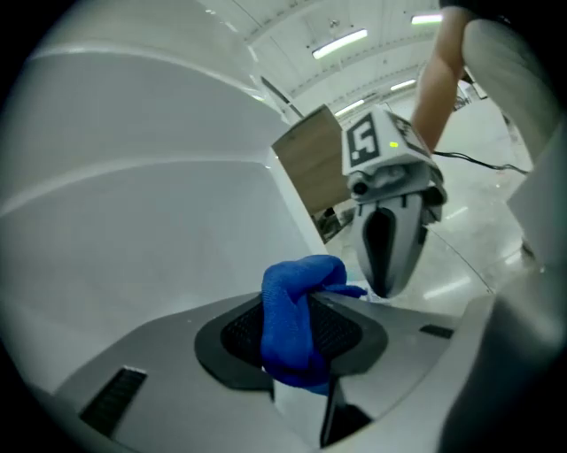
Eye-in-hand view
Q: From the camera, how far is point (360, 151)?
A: Roughly 127 mm
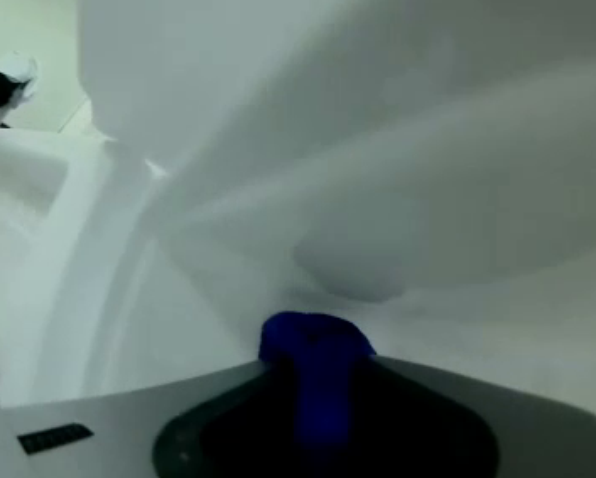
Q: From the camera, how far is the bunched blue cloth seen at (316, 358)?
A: Roughly 101 mm
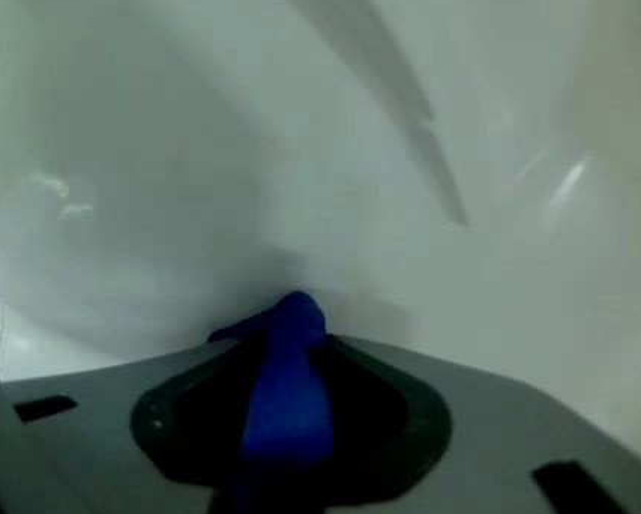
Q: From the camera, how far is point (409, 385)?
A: Roughly 63 mm
